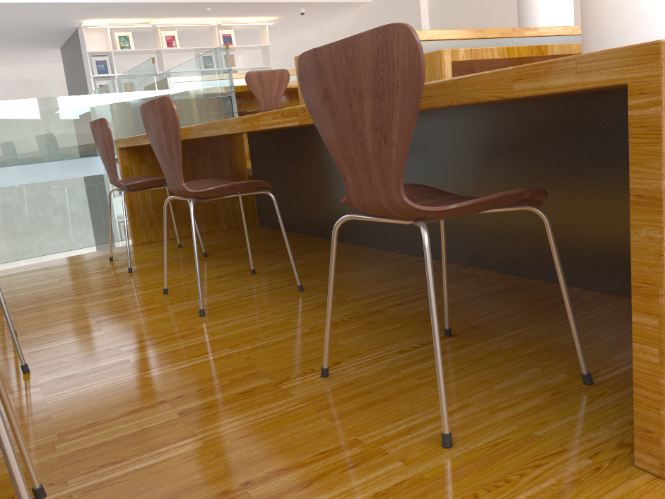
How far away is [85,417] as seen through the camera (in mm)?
1321

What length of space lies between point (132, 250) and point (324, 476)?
2.67 metres

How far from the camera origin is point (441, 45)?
311cm

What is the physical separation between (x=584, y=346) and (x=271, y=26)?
1028 centimetres

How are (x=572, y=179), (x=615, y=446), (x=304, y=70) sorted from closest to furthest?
(x=615, y=446) → (x=304, y=70) → (x=572, y=179)

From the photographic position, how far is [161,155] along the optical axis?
6.89 feet

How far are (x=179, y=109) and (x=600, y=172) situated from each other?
104 inches

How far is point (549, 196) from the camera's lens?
1.89m

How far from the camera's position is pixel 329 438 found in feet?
3.68

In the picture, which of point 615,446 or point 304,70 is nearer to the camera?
point 615,446

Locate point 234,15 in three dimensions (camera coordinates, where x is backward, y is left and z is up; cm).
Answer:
(-936, 146, 352)

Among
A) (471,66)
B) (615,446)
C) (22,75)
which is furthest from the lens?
(22,75)

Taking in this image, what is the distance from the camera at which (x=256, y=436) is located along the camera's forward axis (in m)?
1.16

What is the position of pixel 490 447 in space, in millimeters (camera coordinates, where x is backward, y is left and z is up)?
(-1038, -259, -326)

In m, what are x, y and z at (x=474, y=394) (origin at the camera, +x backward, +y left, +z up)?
(-1.24, -0.28, -0.29)

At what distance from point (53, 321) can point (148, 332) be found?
18.4 inches

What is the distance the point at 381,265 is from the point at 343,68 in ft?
4.57

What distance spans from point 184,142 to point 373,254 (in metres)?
1.59

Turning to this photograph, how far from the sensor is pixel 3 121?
3172 mm

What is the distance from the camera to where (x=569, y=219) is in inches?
72.7

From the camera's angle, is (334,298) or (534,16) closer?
(334,298)

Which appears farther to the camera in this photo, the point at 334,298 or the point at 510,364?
the point at 334,298

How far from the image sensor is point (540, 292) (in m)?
1.86
